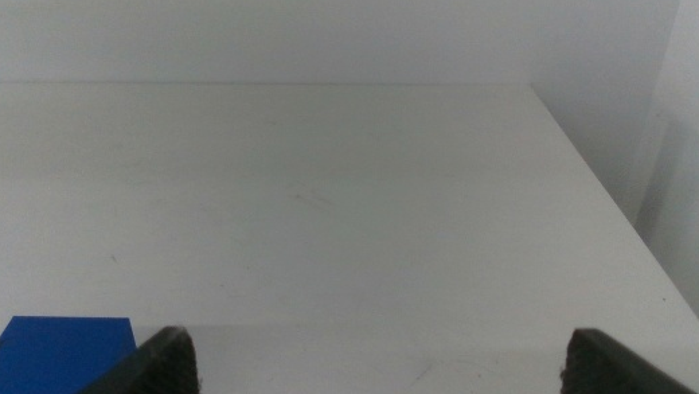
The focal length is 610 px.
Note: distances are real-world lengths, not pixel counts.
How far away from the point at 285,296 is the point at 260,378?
62mm

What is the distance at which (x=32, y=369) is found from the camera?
24.2cm

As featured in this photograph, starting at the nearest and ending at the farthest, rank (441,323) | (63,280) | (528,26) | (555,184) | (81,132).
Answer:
1. (441,323)
2. (63,280)
3. (555,184)
4. (81,132)
5. (528,26)

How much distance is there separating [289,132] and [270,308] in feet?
0.747

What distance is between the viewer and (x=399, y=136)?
0.539 metres

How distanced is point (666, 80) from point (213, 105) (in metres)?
0.462

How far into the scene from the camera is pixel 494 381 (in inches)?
11.92

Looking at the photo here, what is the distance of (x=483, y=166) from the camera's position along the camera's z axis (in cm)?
49.6

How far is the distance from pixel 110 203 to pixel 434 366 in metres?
0.260

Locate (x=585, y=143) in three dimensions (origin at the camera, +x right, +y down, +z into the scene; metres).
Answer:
(0.266, -0.061, 0.688)

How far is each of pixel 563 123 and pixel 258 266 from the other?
435 mm

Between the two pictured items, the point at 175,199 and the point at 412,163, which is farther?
the point at 412,163

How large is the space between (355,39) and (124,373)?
0.550 metres

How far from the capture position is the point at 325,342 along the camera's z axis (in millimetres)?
325

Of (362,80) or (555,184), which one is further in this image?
(362,80)

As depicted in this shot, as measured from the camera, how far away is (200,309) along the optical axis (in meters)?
0.344

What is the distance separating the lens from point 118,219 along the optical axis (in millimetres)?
417

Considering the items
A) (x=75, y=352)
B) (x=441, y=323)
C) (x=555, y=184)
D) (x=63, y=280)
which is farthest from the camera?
(x=555, y=184)

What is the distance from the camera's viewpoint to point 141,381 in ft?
0.298

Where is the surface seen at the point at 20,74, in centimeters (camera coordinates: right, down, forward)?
(-32.8, -12.2, 61.4)

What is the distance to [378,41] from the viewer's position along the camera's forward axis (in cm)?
61.2

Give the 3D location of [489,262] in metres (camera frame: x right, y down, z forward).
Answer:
(0.089, 0.042, 0.386)

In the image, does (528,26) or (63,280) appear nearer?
(63,280)
